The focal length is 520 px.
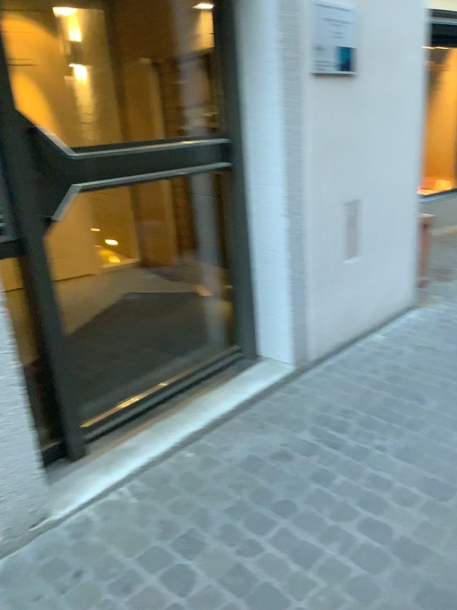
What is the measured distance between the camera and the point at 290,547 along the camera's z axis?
1586mm

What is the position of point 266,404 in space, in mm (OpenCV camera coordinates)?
(179, 465, 2412)

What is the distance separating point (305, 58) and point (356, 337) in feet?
5.15

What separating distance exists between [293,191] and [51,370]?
131 cm

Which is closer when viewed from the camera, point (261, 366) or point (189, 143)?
point (189, 143)

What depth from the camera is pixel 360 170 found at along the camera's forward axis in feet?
9.19

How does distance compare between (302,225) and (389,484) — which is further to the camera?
(302,225)

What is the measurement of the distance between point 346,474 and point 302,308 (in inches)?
36.6

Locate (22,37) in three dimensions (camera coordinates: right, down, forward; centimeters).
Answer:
(-160, -208, 398)

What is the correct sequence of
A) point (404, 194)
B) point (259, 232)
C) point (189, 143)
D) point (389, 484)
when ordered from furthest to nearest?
point (404, 194) > point (259, 232) > point (189, 143) > point (389, 484)

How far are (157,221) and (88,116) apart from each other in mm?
1172

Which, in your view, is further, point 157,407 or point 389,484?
point 157,407

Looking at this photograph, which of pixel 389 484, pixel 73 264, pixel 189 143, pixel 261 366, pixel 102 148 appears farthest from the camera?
pixel 73 264

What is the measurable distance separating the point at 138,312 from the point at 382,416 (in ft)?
6.44

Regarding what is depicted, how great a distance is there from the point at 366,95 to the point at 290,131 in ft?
2.34

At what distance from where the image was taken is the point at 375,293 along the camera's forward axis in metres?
3.17

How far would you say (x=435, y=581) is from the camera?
1.47 m

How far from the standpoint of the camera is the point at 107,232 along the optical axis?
15.4 feet

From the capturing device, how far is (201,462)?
2.00m

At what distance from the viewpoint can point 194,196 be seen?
3816 millimetres

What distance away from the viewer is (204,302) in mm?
3648

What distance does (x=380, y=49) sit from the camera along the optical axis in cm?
273

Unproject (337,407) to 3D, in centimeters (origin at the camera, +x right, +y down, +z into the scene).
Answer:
(49, 47, 236)
